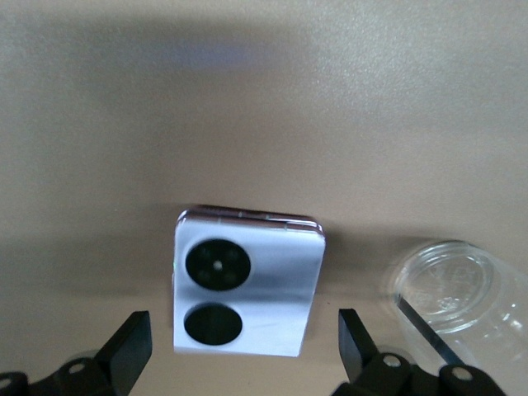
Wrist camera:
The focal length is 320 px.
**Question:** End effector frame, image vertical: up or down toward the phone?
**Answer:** Up.

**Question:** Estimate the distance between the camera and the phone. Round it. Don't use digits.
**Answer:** Sixteen centimetres.

